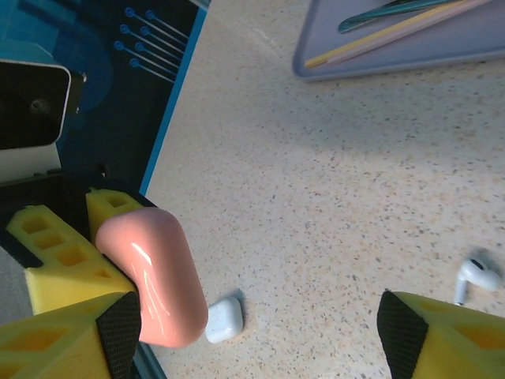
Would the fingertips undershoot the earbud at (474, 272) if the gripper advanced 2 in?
yes
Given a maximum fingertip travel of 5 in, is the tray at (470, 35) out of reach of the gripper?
yes
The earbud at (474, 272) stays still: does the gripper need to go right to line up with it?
yes
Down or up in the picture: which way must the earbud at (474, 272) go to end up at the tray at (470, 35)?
up
